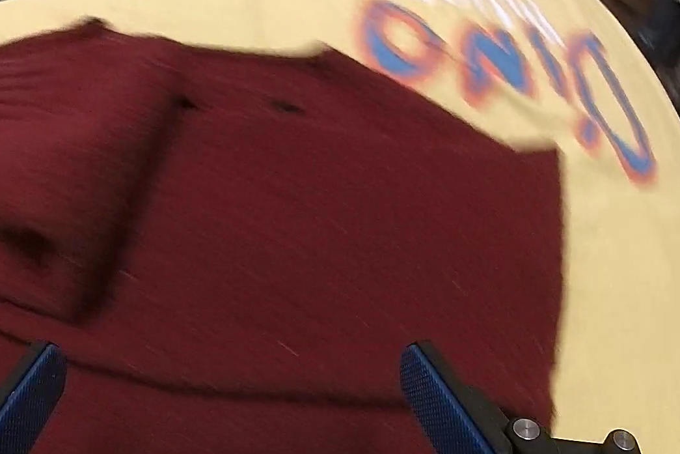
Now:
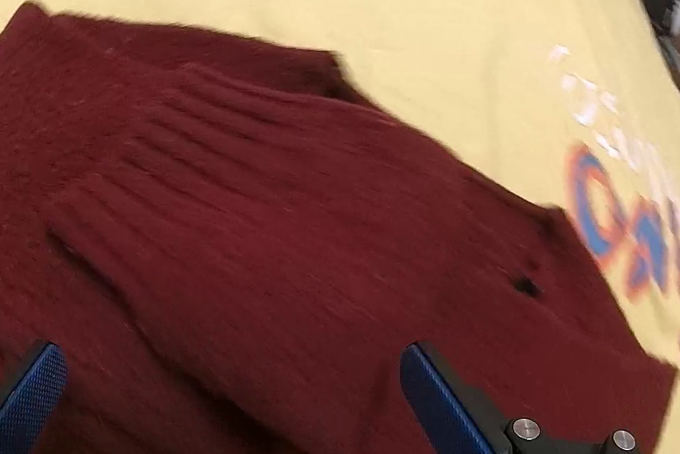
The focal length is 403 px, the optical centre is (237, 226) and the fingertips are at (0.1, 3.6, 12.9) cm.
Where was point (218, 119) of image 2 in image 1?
[7, 82]
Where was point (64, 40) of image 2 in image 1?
out of view
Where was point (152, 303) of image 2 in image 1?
out of view
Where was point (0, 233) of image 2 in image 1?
out of view
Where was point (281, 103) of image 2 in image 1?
[48, 59]
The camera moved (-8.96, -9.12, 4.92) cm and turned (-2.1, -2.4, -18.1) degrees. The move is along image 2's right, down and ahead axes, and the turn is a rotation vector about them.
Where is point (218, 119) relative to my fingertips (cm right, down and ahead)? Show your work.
Match in image 1: (7, 82)
Lens distortion: too large to triangulate
Depth: about 15.6 cm
Right of the camera = (x - centre x) * depth / focal length = (218 - 237) * 15.6 / 403 = -0.7 cm
Down from the camera = (y - centre y) * depth / focal length = (119 - 226) * 15.6 / 403 = -4.1 cm
Offset = (right, down, depth) - fingertips = (-0.7, -4.1, 15.6) - (0.1, 3.6, 12.9) = (-0.8, -7.7, 2.7) cm
Would the fingertips close on that exact spot? no
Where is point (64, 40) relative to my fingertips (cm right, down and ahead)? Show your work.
Match in image 1: out of view, so can't triangulate
Depth: about 16.2 cm
Right of the camera: about -8.1 cm
Down from the camera: about -8.7 cm
Offset = (right, down, depth) - fingertips = (-8.1, -8.7, 16.2) - (0.1, 3.6, 12.9) = (-8.2, -12.3, 3.3) cm
Would the fingertips close on that exact spot? no
